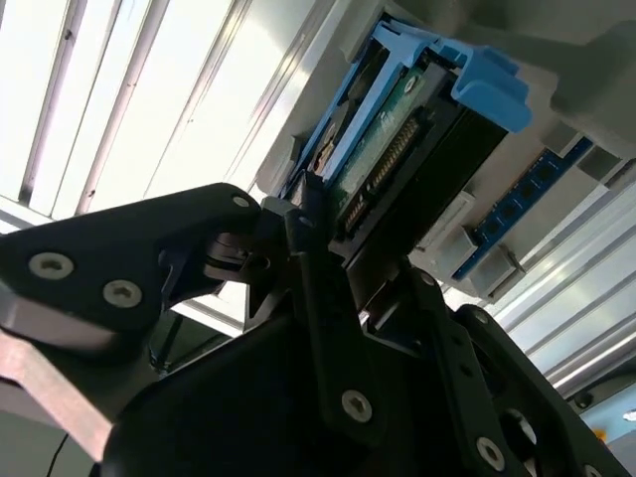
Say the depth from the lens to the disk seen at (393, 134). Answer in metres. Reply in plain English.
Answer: That's 0.114 m.
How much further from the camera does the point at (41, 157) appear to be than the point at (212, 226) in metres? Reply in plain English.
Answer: That's about 0.182 m.
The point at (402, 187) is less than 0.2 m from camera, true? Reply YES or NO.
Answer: YES
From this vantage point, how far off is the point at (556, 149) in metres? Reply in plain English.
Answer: Around 0.248 m.
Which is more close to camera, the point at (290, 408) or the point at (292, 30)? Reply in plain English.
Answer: The point at (290, 408) is the nearer one.
